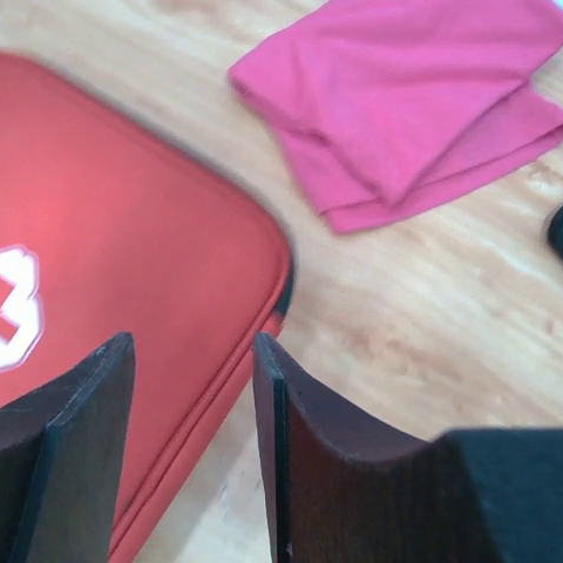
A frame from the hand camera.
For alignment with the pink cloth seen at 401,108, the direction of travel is right.
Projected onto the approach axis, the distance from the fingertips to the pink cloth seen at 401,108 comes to 9.8 in.
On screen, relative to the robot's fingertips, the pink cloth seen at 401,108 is higher.
